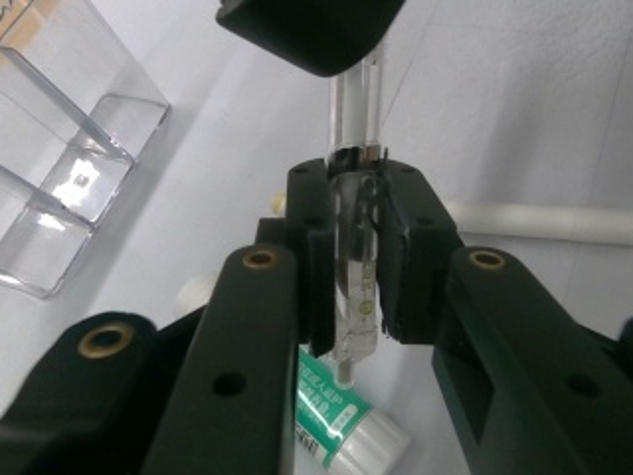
The camera is separated from the spot at (345, 260) by 97 mm.
The spot at (586, 264) has a depth from the camera of 155 mm.
From the viewpoint of this photo, the spot at (537, 293) is 70 mm away.
